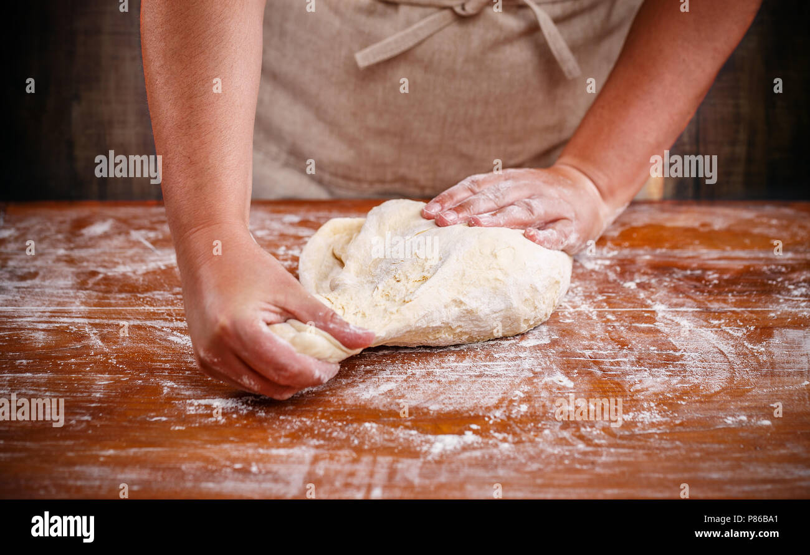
1. How long does the dough at pixel (425,280) measure from end to end? [centimetres] Just the number.
23.5
2. Depth estimate for the dough at pixel (425,280), please. [centimetres] Just the number.
64.4
